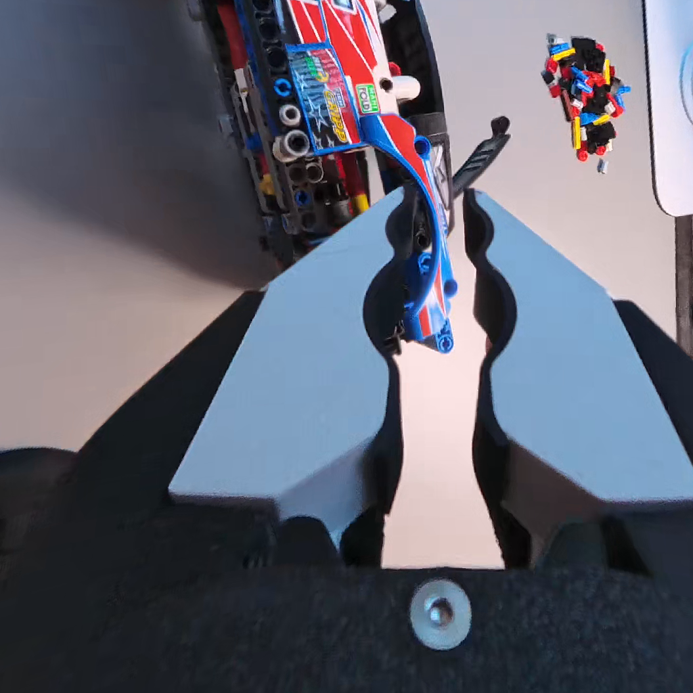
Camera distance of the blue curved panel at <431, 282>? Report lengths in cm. 17.1
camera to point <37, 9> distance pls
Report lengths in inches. 8.7
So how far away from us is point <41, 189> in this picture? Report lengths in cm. 23.8
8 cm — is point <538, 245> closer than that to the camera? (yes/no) no
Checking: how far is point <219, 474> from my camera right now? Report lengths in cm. 7.4
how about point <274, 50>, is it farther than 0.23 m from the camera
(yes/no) no
